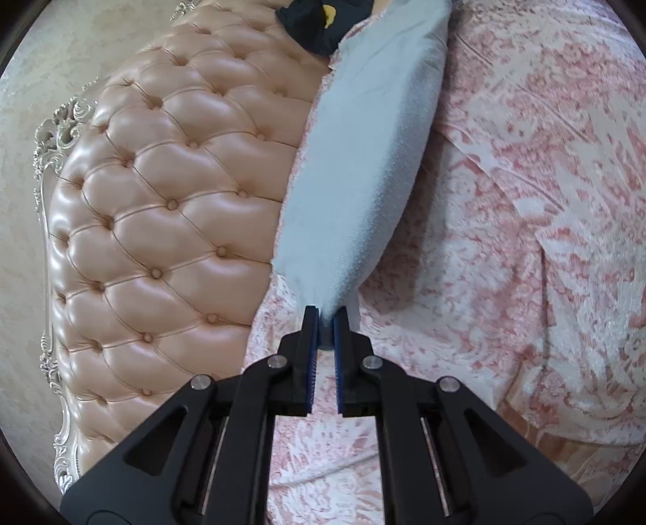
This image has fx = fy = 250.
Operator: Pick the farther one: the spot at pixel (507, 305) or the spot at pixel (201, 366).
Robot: the spot at pixel (201, 366)
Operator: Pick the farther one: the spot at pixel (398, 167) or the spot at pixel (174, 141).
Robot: the spot at pixel (174, 141)
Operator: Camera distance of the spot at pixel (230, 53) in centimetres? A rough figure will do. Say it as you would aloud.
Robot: forty-five centimetres
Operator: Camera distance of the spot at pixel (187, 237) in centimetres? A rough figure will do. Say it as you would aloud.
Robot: forty-one centimetres
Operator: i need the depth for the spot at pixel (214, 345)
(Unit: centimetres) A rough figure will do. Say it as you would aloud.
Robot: forty-four centimetres
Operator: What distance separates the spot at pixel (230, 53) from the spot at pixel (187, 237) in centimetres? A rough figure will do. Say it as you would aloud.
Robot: forty-nine centimetres
